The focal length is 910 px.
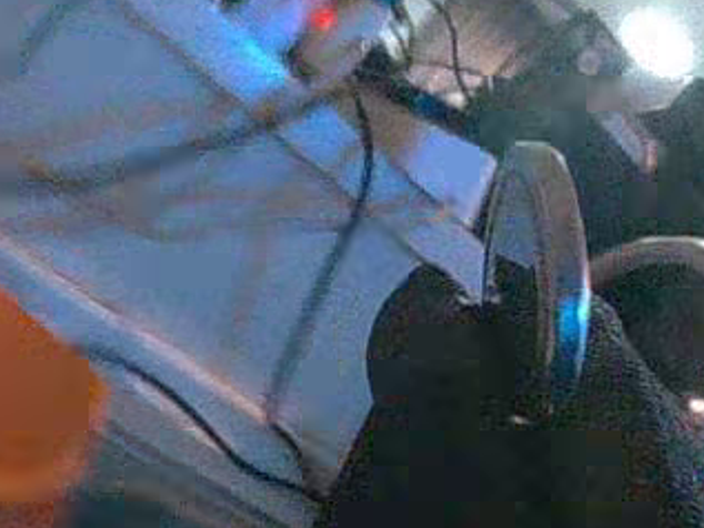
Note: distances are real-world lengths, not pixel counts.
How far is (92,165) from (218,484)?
21.9 centimetres

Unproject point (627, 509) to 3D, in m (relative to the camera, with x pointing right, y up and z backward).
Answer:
(0.019, -0.017, -0.062)

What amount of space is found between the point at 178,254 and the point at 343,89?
149 millimetres

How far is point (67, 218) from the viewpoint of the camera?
1.844ft

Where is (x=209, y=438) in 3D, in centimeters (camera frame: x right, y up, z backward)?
(-9.7, -12.0, -63.1)

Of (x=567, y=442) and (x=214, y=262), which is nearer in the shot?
(x=567, y=442)

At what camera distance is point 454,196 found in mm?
592

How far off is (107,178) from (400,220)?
18.9 centimetres

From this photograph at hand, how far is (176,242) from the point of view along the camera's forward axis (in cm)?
58.4

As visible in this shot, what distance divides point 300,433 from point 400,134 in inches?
9.09

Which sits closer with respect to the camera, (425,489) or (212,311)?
(425,489)

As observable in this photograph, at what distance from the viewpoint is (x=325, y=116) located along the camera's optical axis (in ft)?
1.861

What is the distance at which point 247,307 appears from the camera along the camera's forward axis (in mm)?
611

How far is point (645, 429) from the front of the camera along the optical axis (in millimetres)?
67

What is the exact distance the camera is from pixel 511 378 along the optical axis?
7.6 cm

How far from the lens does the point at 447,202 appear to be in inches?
23.35

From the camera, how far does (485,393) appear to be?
7.3 cm

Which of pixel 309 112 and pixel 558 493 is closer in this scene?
pixel 558 493

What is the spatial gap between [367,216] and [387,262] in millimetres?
38

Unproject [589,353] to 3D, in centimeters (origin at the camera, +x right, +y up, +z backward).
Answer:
(2.0, -0.8, -7.5)

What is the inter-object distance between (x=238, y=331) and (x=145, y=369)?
0.216ft
